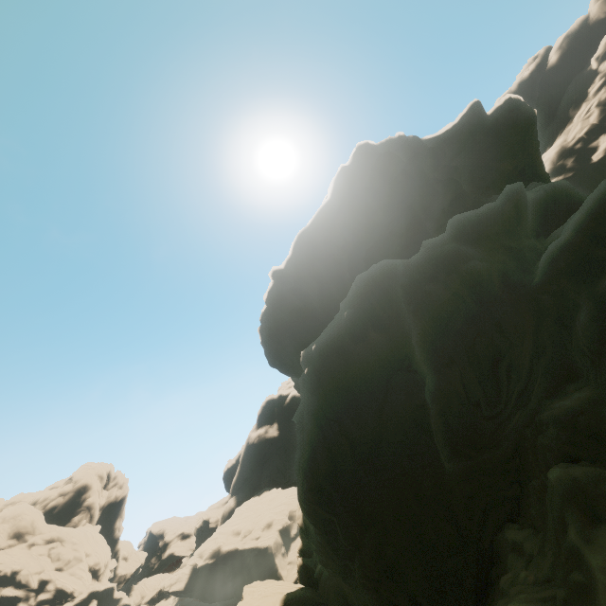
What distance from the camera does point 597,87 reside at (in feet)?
209

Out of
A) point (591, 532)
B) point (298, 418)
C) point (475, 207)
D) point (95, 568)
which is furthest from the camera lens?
point (95, 568)

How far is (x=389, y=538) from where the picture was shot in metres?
14.6

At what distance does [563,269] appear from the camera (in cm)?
1358

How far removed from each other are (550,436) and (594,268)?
7207mm

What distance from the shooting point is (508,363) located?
13.2m

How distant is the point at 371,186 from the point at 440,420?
29.1 metres

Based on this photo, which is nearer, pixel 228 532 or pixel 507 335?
pixel 507 335

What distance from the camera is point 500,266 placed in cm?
1566

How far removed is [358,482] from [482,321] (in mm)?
10170

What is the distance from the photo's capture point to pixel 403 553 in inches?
563

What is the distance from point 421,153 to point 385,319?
101 feet

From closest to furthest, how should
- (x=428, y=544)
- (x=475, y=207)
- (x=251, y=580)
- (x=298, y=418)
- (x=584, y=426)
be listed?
(x=584, y=426) < (x=428, y=544) < (x=298, y=418) < (x=475, y=207) < (x=251, y=580)

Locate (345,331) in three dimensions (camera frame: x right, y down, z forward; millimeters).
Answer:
(2338, 1602, 16812)

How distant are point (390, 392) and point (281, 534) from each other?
67.1 m

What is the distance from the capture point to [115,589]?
5947 cm

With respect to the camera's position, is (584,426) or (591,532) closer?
(591,532)

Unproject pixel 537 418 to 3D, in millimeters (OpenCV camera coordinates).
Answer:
(10236, 5066, 13234)

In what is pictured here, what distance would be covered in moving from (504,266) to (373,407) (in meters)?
10.0

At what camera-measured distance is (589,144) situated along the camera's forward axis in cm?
6234

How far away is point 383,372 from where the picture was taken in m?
16.8

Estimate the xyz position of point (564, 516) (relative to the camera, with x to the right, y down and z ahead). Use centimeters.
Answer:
(825, 673, 955)

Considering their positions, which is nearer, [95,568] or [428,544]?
[428,544]
